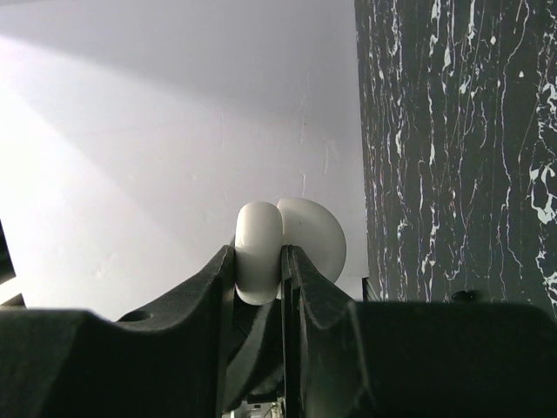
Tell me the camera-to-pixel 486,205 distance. roughly 12.1 in
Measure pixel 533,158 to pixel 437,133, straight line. roughly 6.3 in
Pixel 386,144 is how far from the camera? roughly 23.4 in
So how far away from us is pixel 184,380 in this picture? roughly 2.4 in
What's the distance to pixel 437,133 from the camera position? roughly 15.5 in
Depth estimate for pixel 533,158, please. roughly 9.6 in
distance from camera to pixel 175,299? roughly 3.4 in
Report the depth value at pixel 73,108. roughly 31.8 in
